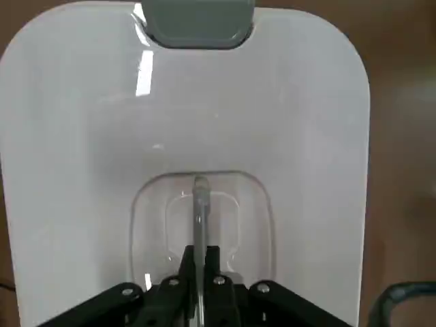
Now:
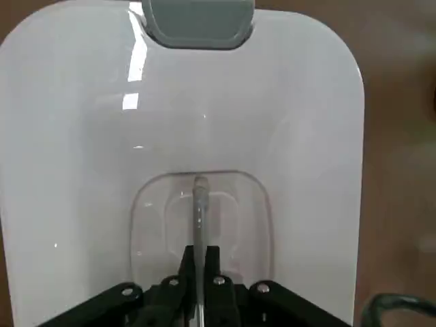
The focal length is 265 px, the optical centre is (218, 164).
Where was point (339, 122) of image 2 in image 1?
out of view
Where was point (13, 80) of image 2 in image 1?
out of view
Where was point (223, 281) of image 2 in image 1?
on the gripper
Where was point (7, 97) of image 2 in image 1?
out of view
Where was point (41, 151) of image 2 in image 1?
out of view
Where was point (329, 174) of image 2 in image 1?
out of view
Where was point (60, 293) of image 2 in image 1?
out of view
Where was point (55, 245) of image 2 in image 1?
out of view
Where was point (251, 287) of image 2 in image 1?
on the gripper
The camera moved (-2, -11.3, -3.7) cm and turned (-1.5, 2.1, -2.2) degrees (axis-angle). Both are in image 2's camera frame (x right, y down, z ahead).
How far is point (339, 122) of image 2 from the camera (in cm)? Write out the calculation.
In image 1: out of view, so can't triangulate
Depth by eye ~ 17.6 cm
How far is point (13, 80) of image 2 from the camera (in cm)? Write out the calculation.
In image 1: out of view, so can't triangulate
Depth by eye ~ 13.8 cm
